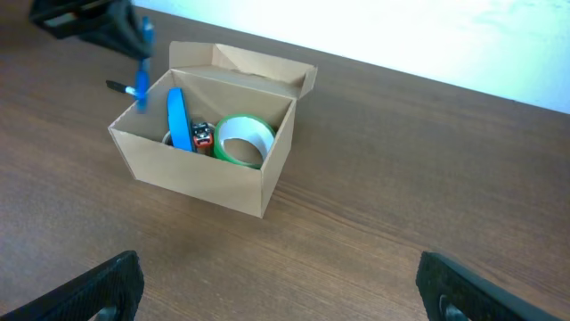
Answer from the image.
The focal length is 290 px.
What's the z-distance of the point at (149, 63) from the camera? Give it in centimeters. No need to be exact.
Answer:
60
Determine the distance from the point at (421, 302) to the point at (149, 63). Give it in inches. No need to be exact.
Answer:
25
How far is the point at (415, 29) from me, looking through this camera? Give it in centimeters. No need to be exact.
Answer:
57
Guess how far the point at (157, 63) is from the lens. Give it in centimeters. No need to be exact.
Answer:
60
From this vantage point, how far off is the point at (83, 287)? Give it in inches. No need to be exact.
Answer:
3
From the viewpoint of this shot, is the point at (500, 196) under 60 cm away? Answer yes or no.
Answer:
yes
